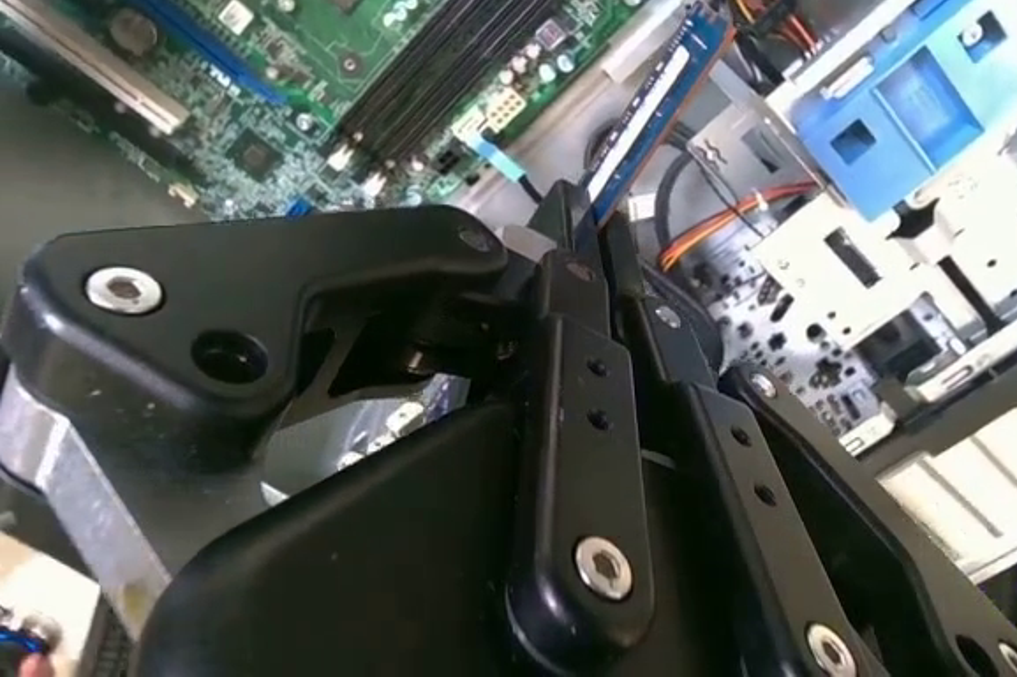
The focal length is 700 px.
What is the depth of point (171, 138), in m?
0.350
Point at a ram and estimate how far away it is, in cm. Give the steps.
Location: (649, 115)
Edge pixels: (589, 203), (716, 12)
Apparent span = √((716 - 589)² + (203 - 12)²) = 229 px
True span ≈ 4.7 cm
Distance = focal length · true span / apparent span = 700 · 4.7 / 229 = 14.4 cm
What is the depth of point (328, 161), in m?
0.343
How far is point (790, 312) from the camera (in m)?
0.351
